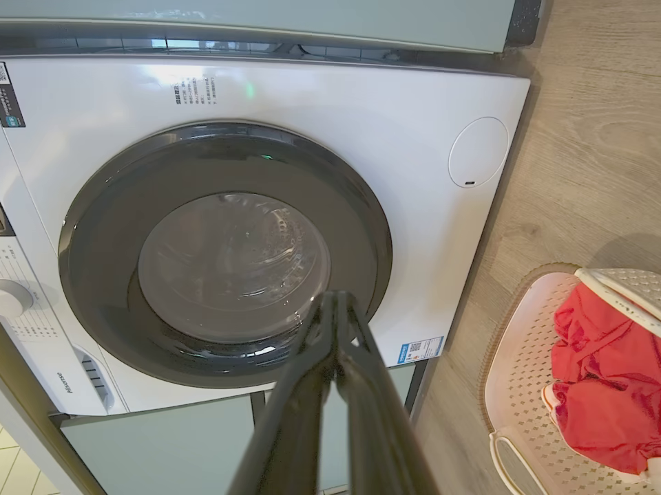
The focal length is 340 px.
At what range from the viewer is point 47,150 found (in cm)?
41.3

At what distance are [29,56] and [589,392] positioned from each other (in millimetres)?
768

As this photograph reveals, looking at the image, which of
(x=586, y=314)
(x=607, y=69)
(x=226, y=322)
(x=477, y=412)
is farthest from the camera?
(x=477, y=412)

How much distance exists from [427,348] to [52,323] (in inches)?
28.75

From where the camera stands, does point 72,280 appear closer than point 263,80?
No

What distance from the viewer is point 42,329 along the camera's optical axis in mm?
549

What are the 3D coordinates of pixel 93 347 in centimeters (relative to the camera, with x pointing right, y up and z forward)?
(-40.9, -17.3, 57.8)

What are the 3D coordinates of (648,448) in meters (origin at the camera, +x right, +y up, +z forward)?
(0.344, -0.218, 0.347)

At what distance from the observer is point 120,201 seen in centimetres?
43.7

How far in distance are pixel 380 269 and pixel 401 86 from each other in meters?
0.282

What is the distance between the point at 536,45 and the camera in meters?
0.519

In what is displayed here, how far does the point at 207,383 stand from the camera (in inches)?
24.51

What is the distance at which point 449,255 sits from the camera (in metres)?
0.647

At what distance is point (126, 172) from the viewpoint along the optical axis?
0.412 metres

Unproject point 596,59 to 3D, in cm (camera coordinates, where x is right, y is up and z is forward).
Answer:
(35.9, 25.5, 44.0)

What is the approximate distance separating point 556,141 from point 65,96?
2.198ft

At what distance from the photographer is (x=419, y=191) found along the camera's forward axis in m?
0.557

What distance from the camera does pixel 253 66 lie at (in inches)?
16.31

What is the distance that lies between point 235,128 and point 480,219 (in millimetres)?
457

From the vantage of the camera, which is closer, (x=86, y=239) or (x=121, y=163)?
(x=121, y=163)

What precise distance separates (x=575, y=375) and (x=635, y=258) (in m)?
0.166

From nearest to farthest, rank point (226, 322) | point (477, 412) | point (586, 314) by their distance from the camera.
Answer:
point (586, 314), point (226, 322), point (477, 412)

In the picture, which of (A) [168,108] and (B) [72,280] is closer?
(A) [168,108]
